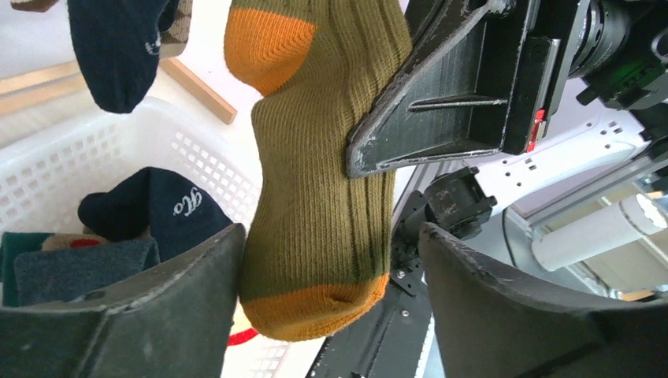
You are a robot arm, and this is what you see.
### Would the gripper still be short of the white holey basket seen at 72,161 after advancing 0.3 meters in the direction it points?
no

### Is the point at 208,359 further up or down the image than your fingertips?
down

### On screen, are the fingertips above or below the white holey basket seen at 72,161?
below

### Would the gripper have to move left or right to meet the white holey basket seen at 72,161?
left

